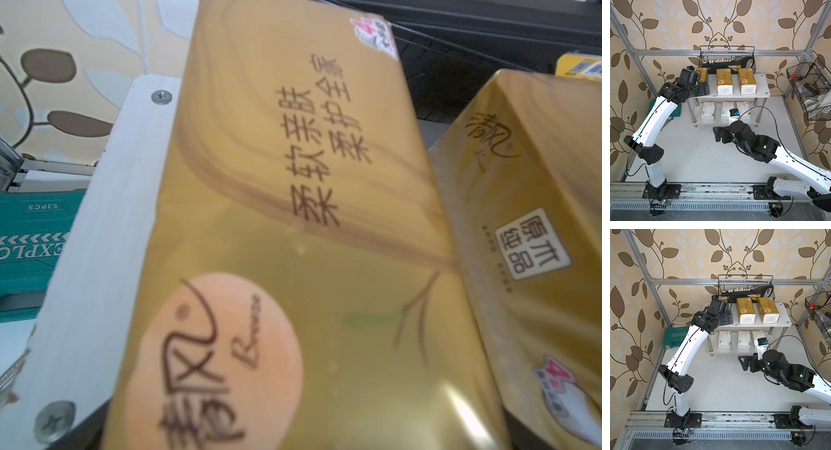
**For this image, determine the depth of point x=479, y=109. Give it in centimeters.**
13.0

**What's the distance from my viewpoint to point x=336, y=152 in centimeters?**
7.4

**From this vantage point, how far off is point x=527, y=375 in centimeters?**
10.7

**Point x=291, y=26: less than 21 cm from camera? Answer yes or no.**
Yes.

